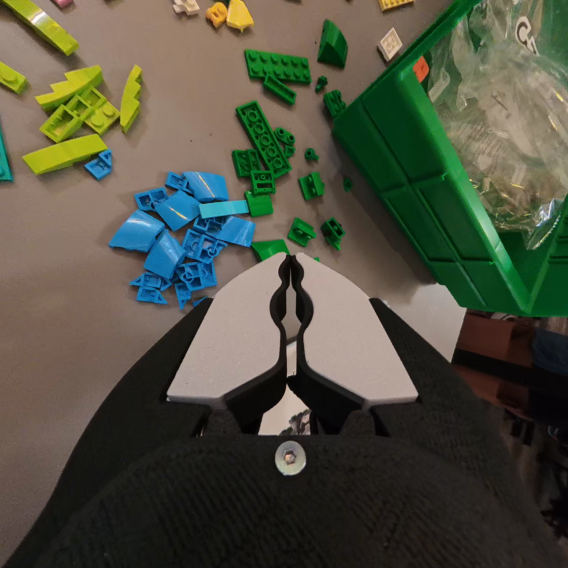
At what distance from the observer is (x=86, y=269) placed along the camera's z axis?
14.0cm

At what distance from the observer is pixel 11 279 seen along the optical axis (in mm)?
128

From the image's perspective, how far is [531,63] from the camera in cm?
18.1

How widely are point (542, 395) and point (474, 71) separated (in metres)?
1.51

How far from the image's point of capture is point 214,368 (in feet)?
0.24

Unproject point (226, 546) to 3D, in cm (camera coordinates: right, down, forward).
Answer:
(-0.8, 3.9, 4.2)

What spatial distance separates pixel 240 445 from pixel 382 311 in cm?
6.0

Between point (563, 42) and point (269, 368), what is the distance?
376 millimetres

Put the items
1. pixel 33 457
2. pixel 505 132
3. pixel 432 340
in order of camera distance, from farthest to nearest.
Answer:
pixel 432 340 → pixel 505 132 → pixel 33 457

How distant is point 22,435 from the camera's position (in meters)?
0.13

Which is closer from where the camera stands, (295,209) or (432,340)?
(295,209)

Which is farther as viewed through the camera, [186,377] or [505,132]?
[505,132]

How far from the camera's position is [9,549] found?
13.5 centimetres

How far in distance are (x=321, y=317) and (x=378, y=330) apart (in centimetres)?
1.8

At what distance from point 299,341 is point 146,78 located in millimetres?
166

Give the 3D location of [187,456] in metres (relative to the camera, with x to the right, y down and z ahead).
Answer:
(-0.018, 0.032, 0.052)

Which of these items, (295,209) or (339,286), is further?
(295,209)

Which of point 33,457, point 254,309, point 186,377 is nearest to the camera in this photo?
point 186,377

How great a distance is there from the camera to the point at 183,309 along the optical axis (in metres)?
0.16

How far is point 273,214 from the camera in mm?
184

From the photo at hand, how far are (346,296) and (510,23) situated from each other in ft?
0.89

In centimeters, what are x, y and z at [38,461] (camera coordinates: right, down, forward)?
(-11.8, 8.6, 13.7)

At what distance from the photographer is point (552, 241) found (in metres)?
0.22
